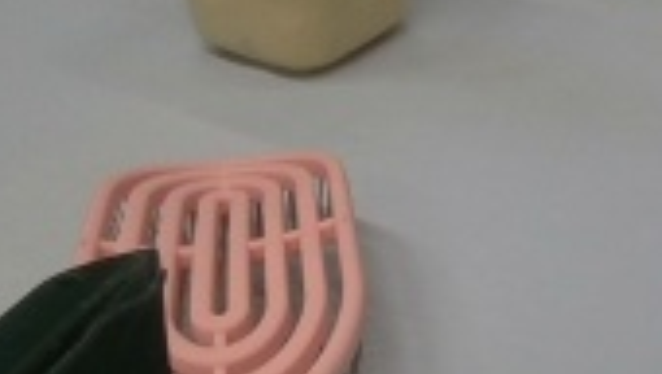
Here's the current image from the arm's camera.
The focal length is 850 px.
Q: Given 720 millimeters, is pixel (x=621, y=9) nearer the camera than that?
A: yep
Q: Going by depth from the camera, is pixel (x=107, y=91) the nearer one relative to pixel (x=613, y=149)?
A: nope
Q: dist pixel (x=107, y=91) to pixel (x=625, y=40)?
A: I'd say 235 millimeters.
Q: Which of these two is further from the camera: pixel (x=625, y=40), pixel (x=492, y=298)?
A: I'd go with pixel (x=625, y=40).
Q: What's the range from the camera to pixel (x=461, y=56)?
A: Close to 384 millimeters.
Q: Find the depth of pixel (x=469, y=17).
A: Around 421 millimeters.
